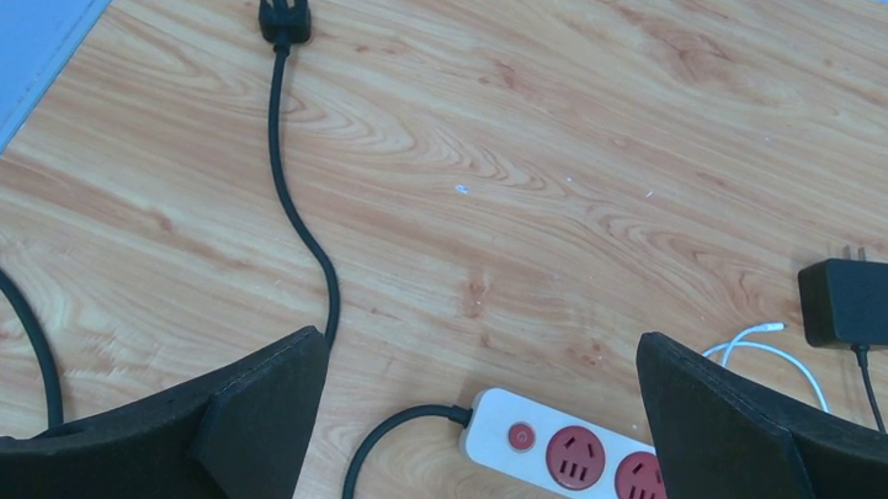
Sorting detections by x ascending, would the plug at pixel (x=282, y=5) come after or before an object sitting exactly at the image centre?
before
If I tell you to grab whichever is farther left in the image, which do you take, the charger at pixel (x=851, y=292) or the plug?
the plug
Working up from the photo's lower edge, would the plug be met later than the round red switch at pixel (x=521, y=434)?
yes
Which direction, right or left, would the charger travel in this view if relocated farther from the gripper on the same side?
right
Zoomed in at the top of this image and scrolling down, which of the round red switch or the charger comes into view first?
the charger
